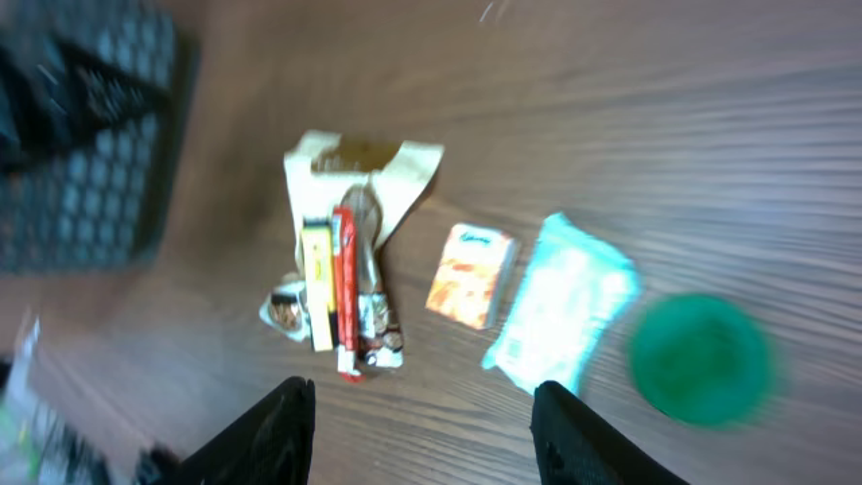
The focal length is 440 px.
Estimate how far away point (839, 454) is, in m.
0.25
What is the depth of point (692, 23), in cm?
31.1
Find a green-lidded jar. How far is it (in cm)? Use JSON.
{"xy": [698, 352], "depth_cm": 21.7}
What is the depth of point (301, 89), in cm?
50.2
